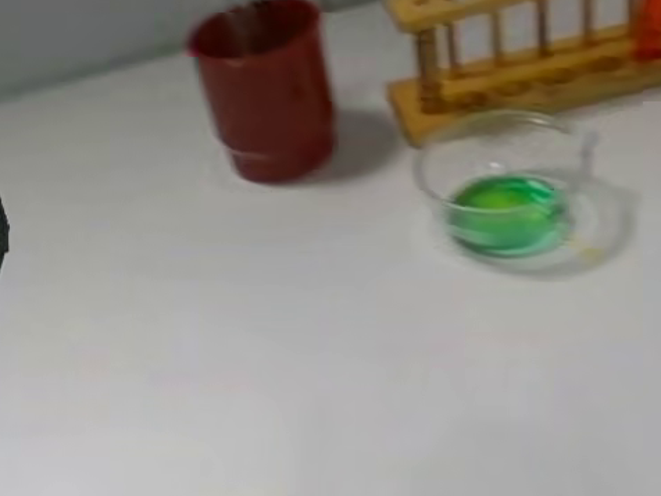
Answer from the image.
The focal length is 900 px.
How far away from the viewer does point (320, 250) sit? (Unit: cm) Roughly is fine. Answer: 49
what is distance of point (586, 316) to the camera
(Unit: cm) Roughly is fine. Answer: 42
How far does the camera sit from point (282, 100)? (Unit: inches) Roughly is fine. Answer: 20
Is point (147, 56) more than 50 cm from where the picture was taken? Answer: yes
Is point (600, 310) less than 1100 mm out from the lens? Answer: yes
